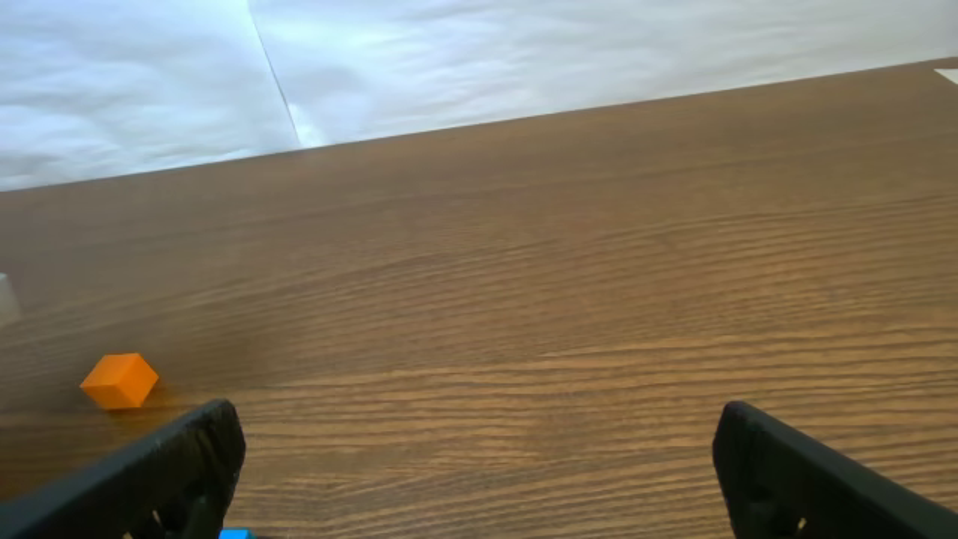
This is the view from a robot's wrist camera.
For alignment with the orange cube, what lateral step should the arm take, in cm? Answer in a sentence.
Seen from the wrist camera, the orange cube is offset from the fingertips by 23.5 centimetres left.

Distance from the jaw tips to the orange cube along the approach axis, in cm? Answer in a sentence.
Moving straight along its axis, the tool tip reaches the level of the orange cube after 16.9 centimetres.

